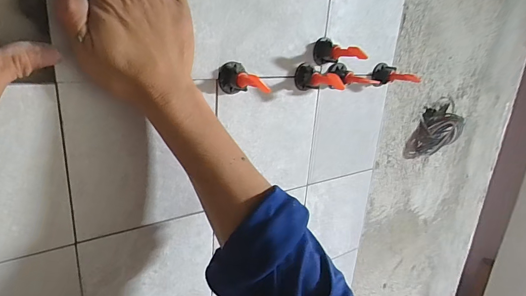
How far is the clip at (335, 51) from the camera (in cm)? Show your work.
Edges: (313, 59), (365, 53)
Real size ≈ 6.1 cm
Apparent size = √((365 − 313)² + (59 − 53)²) = 52 px
Focal length ≈ 340 px
Distance = focal length × real size ÷ apparent size = 340 × 6.1 ÷ 52 = 39.9 cm
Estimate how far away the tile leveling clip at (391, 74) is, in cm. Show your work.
Edges: (371, 79), (417, 75)
Real size ≈ 6.3 cm
Apparent size = √((417 − 371)² + (79 − 75)²) = 46 px
Distance = focal length × real size ÷ apparent size = 340 × 6.3 ÷ 46 = 46.6 cm
